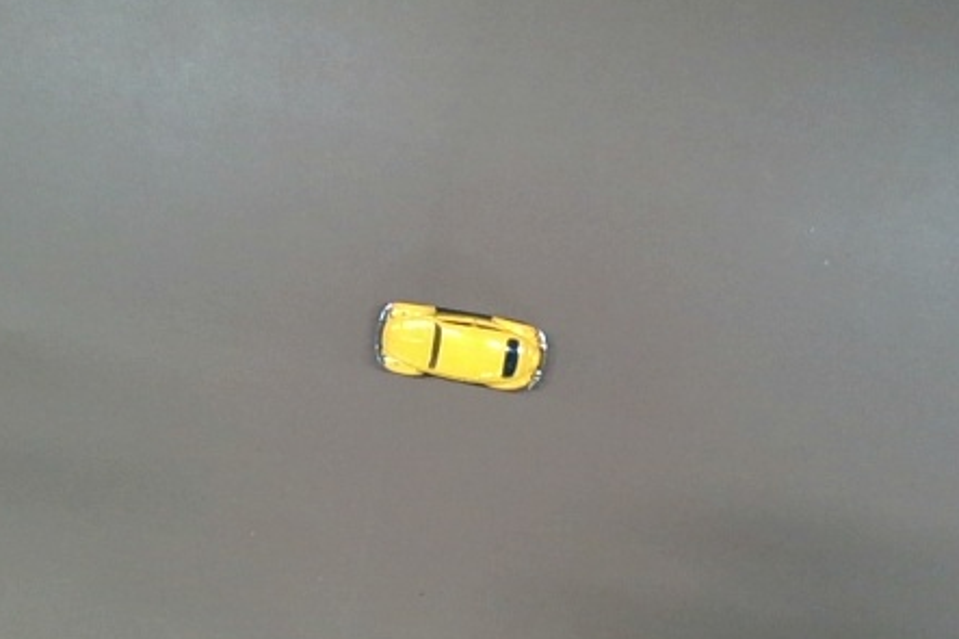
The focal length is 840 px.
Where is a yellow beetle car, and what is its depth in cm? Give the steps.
Position in the image: (421, 341)
Edges: (378, 334), (545, 359)
Apparent span = √((545 − 378)² + (359 − 334)²) = 169 px
Actual span ≈ 11.1 cm
Distance = focal length × actual span ÷ apparent span = 840 × 11.1 ÷ 169 = 55.2 cm
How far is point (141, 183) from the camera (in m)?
0.570
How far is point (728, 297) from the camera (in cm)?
56.2
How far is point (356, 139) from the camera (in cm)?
55.9
